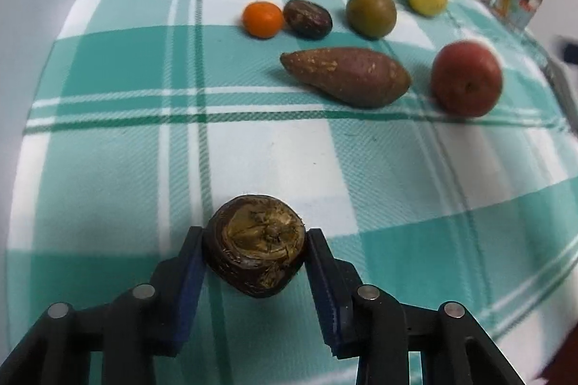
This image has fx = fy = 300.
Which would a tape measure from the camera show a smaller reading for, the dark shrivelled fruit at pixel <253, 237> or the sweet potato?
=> The dark shrivelled fruit
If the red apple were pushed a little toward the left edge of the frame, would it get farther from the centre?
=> No
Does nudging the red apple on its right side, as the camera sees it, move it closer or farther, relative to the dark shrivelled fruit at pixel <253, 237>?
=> Closer
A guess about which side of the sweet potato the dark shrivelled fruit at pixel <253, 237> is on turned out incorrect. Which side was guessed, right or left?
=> Right
